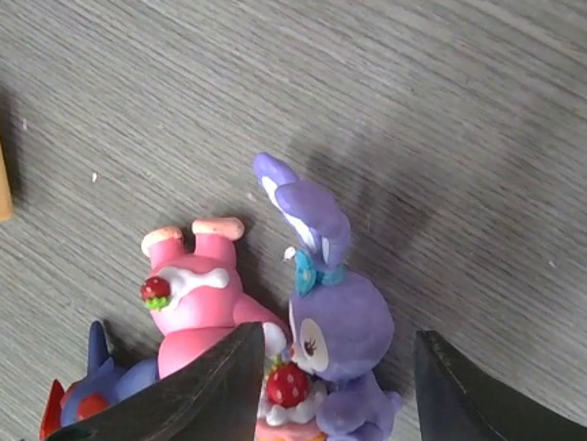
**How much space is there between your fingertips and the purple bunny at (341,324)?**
0.007 m

